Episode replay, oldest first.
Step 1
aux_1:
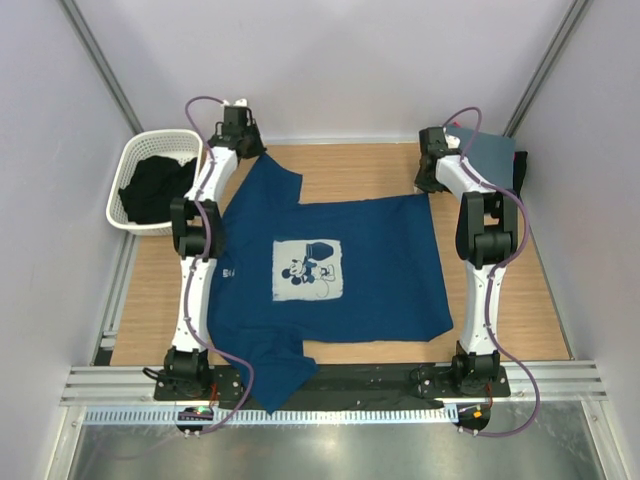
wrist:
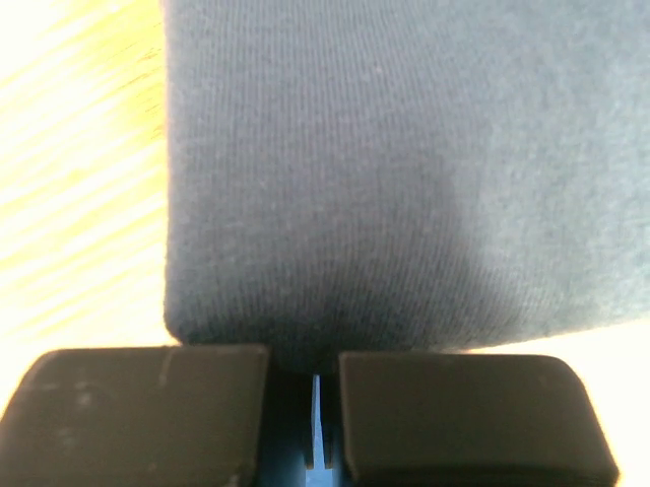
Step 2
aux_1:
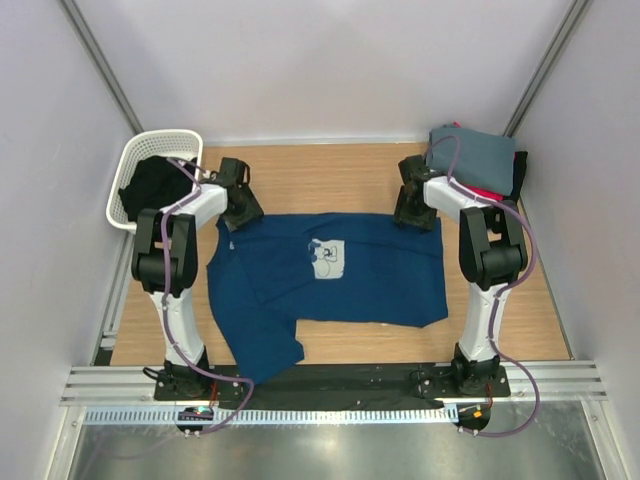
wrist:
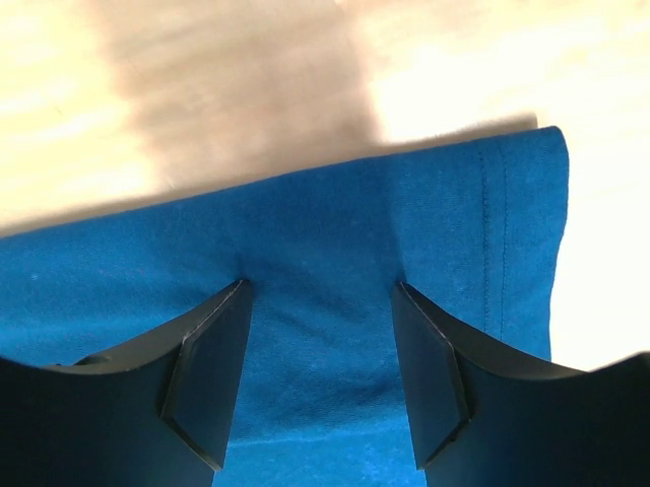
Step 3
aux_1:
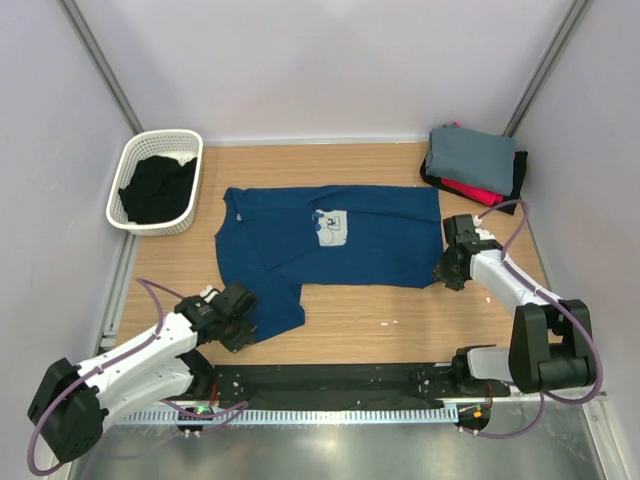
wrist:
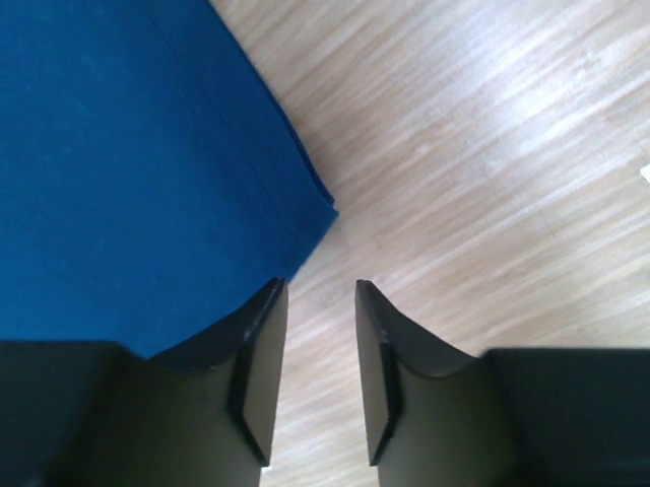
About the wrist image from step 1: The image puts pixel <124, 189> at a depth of sixteen centimetres.
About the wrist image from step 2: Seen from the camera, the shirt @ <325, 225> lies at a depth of fourteen centimetres.
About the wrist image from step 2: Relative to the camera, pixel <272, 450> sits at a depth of nineteen centimetres.
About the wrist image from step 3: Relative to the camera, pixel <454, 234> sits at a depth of sixteen centimetres.
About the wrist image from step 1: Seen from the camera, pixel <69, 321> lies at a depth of seventeen centimetres.
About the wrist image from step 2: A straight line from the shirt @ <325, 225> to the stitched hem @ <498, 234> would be six centimetres long.
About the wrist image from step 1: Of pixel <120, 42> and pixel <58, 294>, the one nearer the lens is pixel <120, 42>.
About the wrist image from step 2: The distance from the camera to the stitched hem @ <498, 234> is fourteen centimetres.
